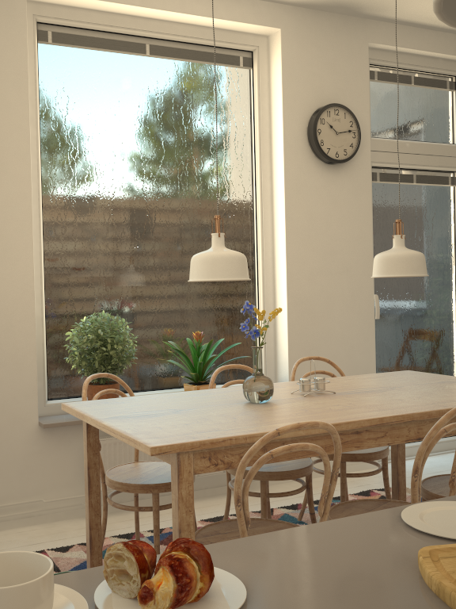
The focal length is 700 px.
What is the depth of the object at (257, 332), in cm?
267.5
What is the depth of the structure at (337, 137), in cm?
437.3
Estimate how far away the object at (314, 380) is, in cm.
285.0
